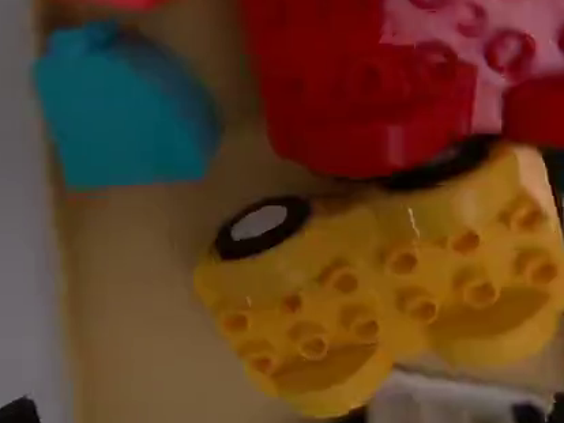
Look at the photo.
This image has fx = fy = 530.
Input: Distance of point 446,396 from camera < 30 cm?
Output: yes
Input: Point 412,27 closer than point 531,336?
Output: yes
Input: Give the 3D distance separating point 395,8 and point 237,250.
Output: about 7.3 cm
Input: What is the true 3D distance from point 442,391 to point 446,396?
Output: about 0.3 cm
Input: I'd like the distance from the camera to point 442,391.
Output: about 18.1 cm
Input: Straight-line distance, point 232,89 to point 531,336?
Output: about 10.3 cm
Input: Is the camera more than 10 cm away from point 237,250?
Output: yes
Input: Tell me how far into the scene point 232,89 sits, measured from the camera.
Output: about 14.5 cm
